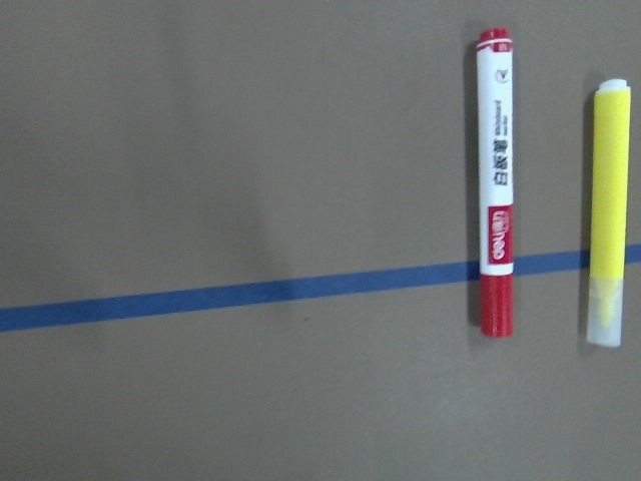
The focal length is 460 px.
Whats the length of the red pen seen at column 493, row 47 approx. 14.5cm
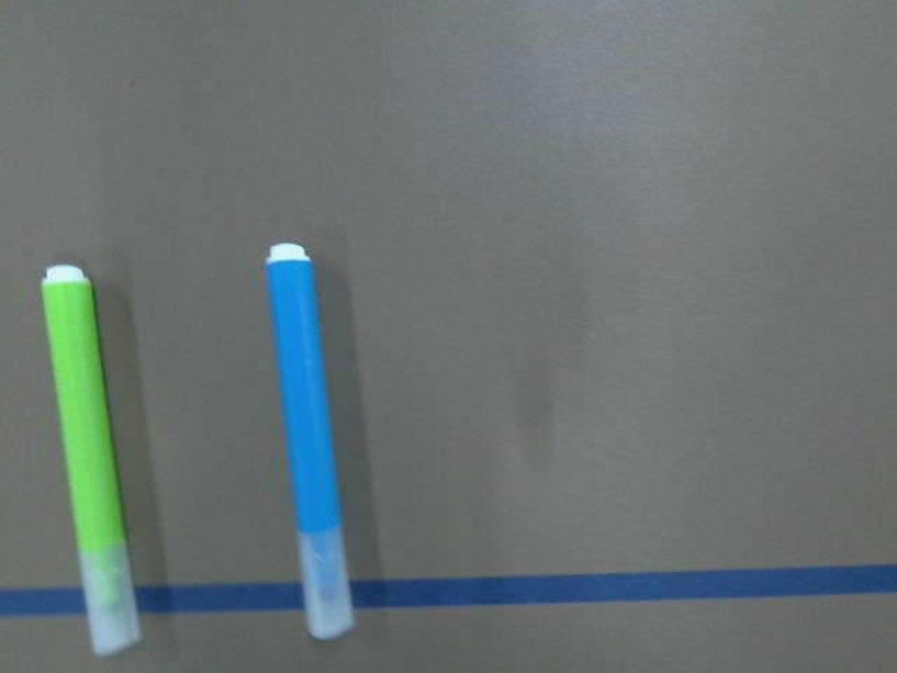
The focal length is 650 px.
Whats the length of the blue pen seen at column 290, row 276 approx. 14.1cm
